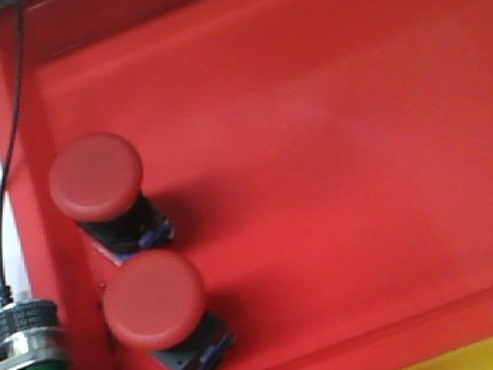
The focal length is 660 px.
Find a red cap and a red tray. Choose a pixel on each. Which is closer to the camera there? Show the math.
Red cap: at (96, 173), depth ≈ 26.0 cm
Red tray: at (366, 143), depth ≈ 32.2 cm
Depths: 26.0 < 32.2
Answer: red cap
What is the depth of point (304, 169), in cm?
32.3
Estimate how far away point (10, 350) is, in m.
0.25
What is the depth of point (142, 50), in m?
0.37
